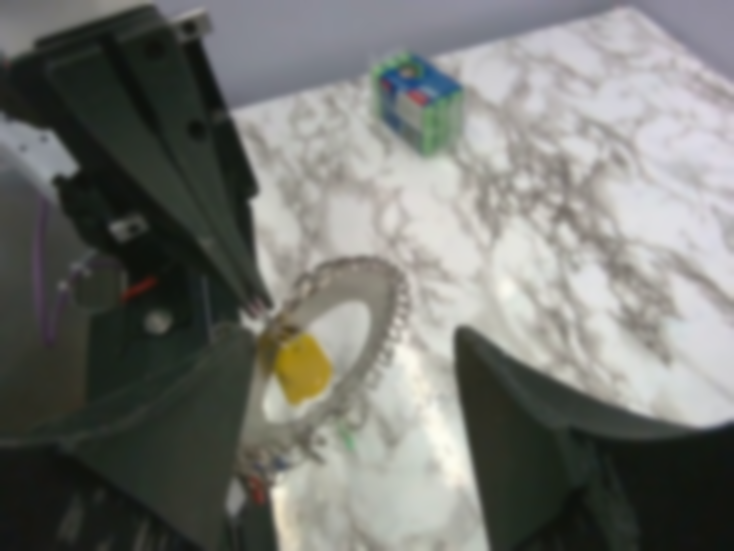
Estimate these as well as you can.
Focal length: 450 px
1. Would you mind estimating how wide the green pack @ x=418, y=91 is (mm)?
94
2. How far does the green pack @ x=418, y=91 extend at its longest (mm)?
142
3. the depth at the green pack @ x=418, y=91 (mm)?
541
